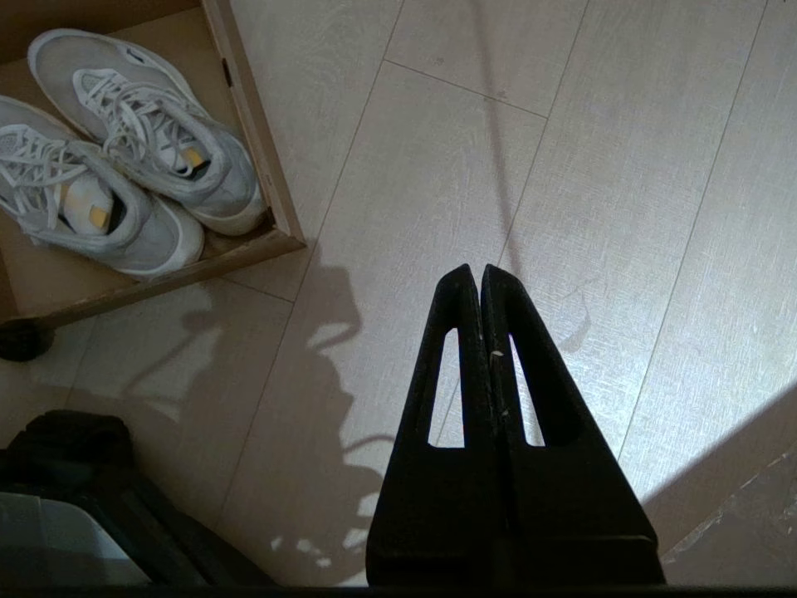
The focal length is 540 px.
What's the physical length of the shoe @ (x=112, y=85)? 281 mm
